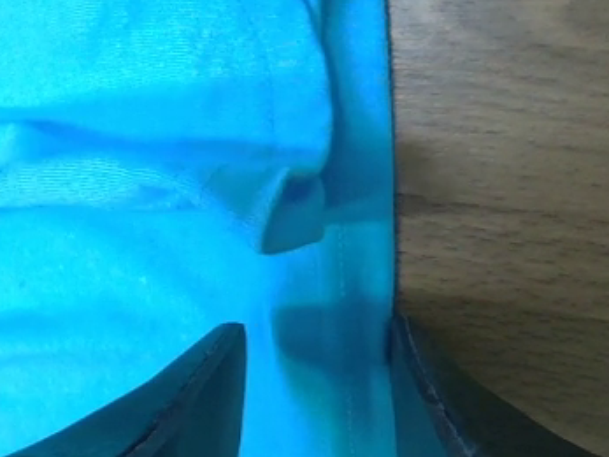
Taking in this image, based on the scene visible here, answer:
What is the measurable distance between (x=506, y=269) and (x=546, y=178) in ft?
0.07

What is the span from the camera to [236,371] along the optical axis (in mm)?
129

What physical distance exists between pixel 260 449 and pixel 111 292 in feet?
0.17

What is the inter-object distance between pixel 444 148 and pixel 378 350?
0.05 meters

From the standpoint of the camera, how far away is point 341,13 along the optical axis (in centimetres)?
12.9

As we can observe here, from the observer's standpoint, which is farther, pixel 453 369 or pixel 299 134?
pixel 299 134

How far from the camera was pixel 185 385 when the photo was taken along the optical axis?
105 millimetres

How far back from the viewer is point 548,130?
0.404 ft

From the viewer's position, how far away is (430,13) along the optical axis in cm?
12.5

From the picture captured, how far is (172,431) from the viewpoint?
0.09m

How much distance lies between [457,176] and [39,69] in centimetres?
9.3

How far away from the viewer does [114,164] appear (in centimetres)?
15.1

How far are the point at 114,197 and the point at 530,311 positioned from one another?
0.300 ft

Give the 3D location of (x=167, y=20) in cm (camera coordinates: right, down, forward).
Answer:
(-2.7, -4.1, 14.0)

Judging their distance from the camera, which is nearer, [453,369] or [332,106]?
[453,369]

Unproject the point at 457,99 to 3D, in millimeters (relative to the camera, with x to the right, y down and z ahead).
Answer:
(28, -24, 128)

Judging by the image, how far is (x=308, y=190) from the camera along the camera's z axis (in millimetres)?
137

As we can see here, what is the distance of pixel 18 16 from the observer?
0.506ft

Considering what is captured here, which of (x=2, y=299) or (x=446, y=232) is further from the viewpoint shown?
(x=2, y=299)

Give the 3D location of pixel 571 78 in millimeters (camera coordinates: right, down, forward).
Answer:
(47, -26, 119)

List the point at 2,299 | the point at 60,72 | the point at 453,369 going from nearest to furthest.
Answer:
1. the point at 453,369
2. the point at 60,72
3. the point at 2,299

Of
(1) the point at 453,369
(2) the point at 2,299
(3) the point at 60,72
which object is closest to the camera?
(1) the point at 453,369
